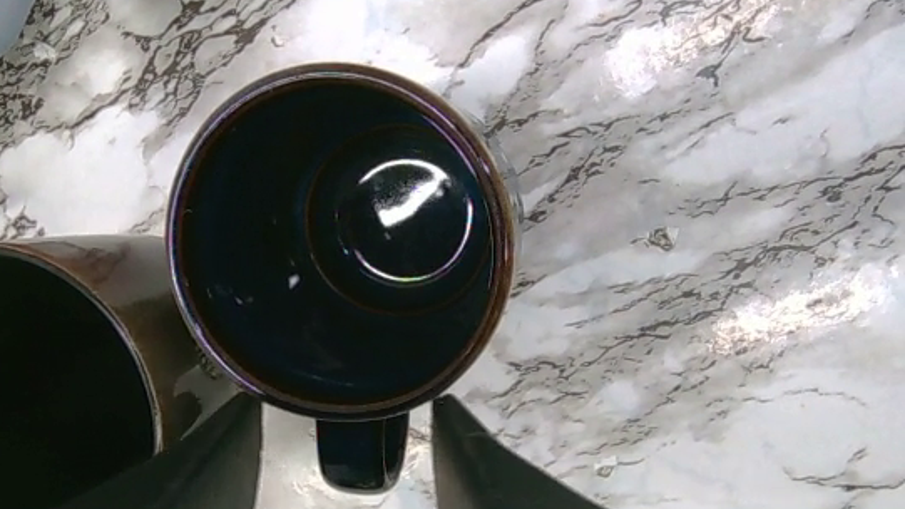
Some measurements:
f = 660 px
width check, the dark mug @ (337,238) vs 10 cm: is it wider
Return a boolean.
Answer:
false
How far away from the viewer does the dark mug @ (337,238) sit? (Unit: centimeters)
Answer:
~17.7 cm
